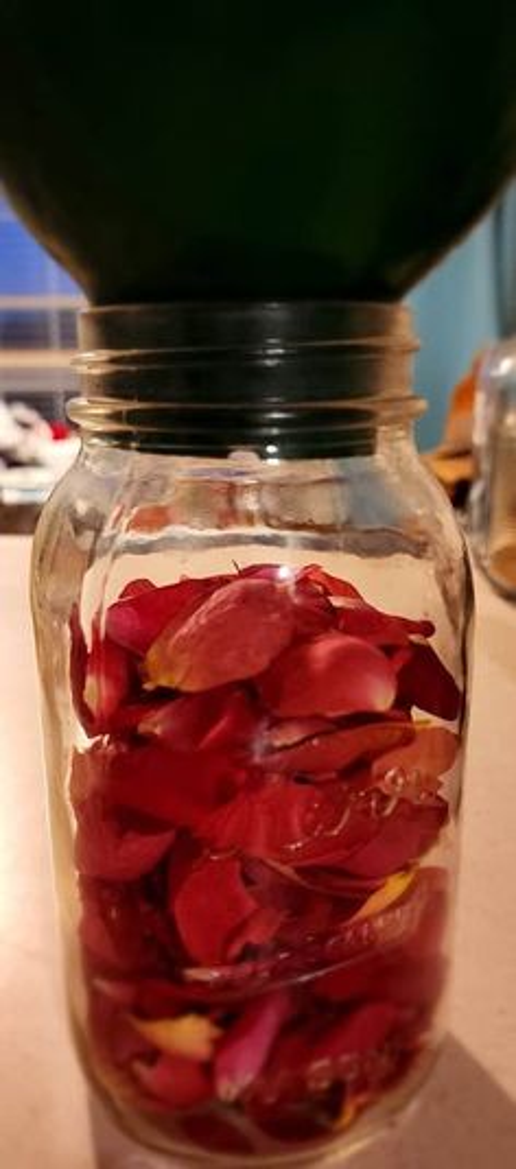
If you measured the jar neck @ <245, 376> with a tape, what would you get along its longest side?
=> about 66 mm
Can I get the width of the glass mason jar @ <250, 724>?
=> about 88 mm
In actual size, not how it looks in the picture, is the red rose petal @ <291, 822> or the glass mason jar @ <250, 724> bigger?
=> the glass mason jar
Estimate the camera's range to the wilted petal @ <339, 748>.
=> about 380 mm
